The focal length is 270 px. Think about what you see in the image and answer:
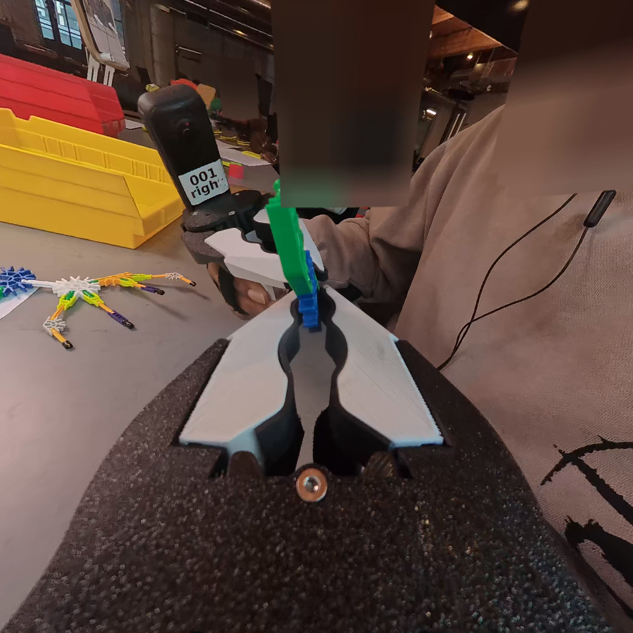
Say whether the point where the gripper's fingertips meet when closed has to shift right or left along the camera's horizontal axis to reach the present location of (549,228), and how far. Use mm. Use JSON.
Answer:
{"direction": "right", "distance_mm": 180}

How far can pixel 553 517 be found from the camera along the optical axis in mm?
171

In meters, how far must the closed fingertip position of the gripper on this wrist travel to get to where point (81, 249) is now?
0.380

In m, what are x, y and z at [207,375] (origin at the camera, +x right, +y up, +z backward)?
(-0.034, -0.018, -0.082)

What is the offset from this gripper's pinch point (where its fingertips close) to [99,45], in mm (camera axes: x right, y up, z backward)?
(-572, 703, -549)

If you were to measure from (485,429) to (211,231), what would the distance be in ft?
0.718

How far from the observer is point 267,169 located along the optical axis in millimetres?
918

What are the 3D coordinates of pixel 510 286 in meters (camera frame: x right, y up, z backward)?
(0.159, 0.025, -0.217)

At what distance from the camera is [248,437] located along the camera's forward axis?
6.5 centimetres

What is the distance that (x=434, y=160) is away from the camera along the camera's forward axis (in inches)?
13.48

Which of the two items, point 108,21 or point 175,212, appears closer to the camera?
point 175,212

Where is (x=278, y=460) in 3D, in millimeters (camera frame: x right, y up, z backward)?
(-28, -107, -198)

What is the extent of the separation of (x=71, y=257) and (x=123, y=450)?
391mm

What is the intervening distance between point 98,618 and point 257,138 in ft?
5.812

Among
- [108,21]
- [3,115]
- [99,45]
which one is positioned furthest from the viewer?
[108,21]

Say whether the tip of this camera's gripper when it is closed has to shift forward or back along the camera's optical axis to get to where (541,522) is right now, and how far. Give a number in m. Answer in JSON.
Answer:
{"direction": "back", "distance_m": 0.102}

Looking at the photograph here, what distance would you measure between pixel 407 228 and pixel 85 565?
392 mm

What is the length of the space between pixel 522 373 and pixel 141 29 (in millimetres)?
7036

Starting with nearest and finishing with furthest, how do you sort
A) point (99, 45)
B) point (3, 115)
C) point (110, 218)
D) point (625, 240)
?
point (625, 240) < point (110, 218) < point (3, 115) < point (99, 45)

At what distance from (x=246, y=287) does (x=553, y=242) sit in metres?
0.239

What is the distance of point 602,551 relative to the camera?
15.1 centimetres

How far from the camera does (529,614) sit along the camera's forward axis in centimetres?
3.8

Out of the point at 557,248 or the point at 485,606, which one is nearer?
the point at 485,606

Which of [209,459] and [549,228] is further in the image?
[549,228]

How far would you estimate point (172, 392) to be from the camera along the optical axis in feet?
0.248

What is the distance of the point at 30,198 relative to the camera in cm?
33.5

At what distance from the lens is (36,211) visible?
345 millimetres
